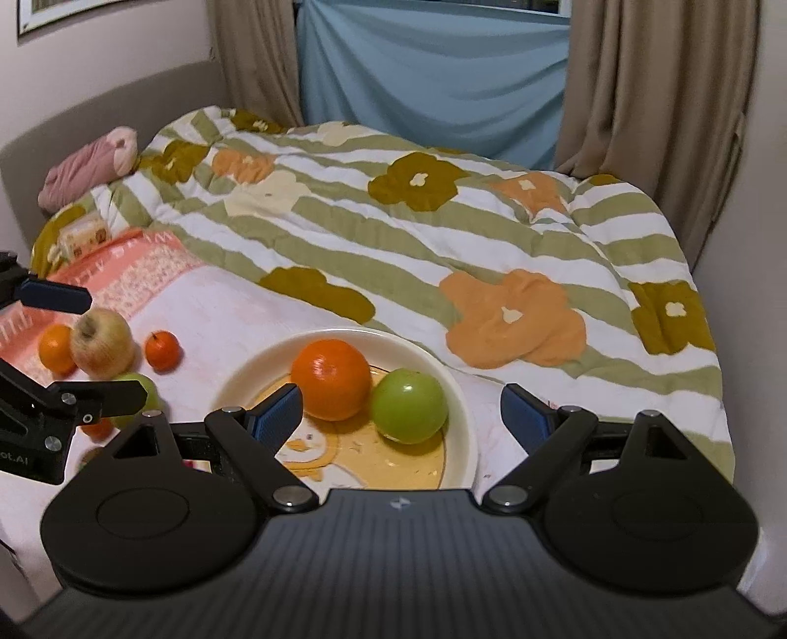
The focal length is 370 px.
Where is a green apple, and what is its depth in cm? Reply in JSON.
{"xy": [408, 407], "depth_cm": 23.8}
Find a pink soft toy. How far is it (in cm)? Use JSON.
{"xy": [107, 158], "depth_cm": 82.0}
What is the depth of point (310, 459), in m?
0.248
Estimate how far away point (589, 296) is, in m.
0.624
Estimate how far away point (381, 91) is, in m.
1.349
